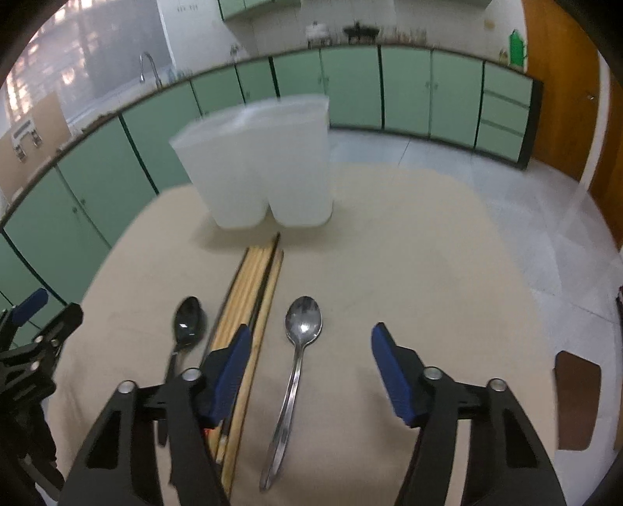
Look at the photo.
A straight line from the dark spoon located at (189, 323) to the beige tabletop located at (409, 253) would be 20.3 cm long.
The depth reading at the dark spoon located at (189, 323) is 18.0 cm.
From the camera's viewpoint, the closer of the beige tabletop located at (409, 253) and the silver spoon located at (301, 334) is the silver spoon.
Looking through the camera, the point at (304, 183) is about 20.7 cm away.
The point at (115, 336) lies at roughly 19.0 cm from the camera.
